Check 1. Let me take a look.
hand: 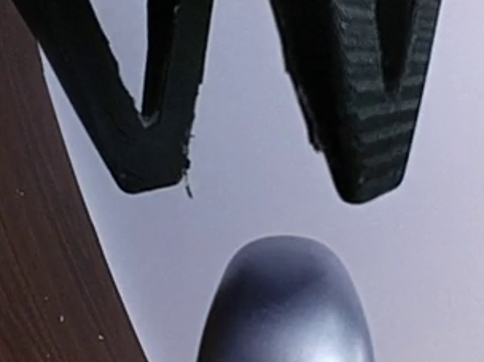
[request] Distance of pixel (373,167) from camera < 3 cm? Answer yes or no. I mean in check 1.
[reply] No.
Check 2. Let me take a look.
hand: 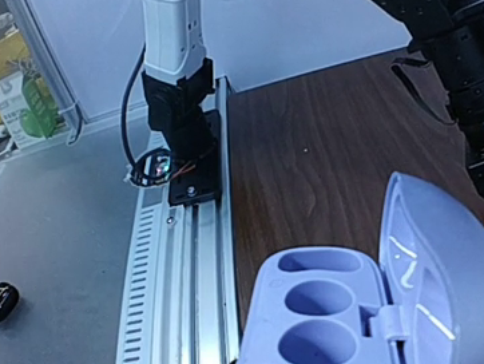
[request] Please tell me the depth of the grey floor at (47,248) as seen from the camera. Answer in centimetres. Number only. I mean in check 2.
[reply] 58.6
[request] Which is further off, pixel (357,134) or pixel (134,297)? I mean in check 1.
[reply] pixel (134,297)
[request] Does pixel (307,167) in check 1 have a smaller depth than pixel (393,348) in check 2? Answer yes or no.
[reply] No.
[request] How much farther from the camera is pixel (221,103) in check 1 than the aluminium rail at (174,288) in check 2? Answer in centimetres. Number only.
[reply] 19.7
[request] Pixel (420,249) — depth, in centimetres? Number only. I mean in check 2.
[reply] 6.8
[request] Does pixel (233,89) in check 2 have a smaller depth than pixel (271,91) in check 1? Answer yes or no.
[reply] No.
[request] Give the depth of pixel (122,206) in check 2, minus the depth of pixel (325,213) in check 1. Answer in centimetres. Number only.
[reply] -9.3
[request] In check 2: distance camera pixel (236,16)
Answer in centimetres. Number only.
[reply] 73.0
